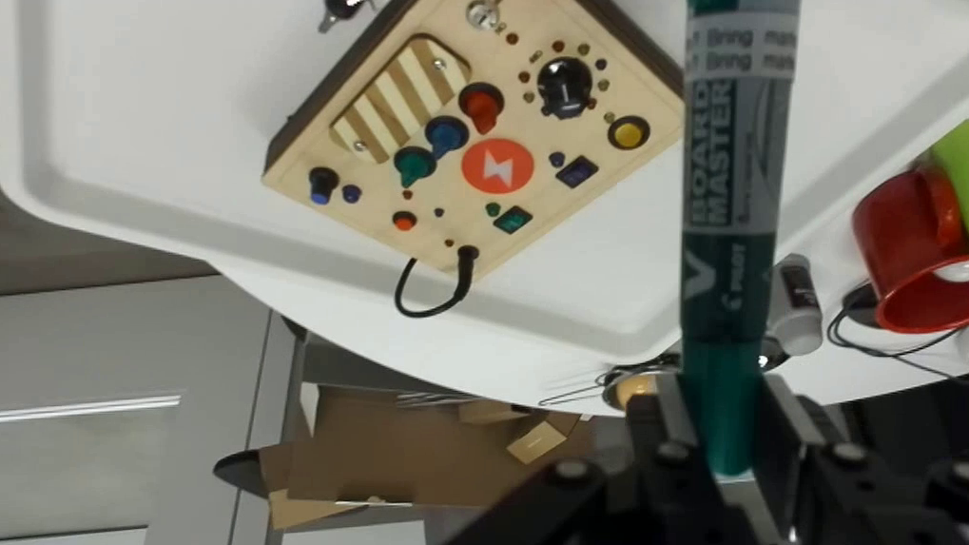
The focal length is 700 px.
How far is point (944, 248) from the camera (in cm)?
42.1
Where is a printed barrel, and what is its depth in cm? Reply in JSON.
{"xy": [735, 182], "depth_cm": 13.8}
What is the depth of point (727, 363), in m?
0.15
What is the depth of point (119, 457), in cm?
227.4
